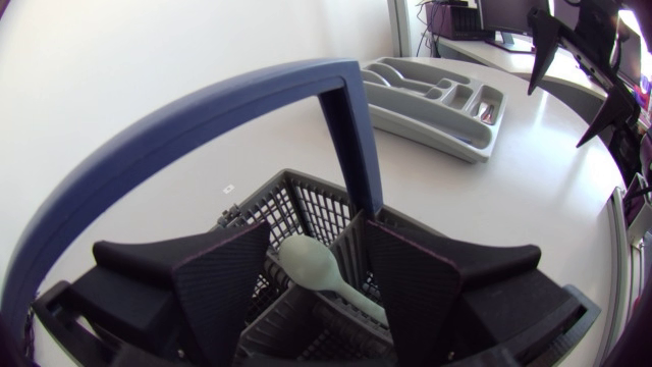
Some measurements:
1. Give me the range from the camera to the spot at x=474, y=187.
Roughly 10.2 inches from the viewpoint.
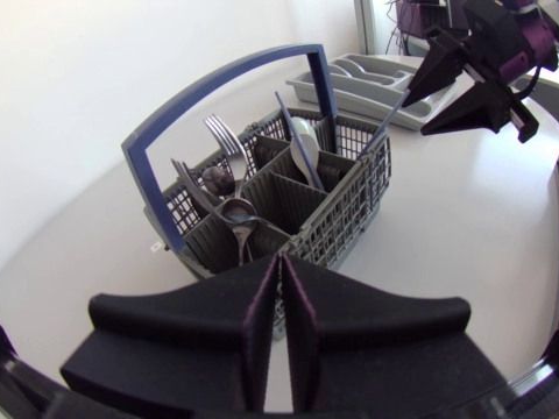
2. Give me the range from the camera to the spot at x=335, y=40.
Roughly 41.2 inches from the viewpoint.
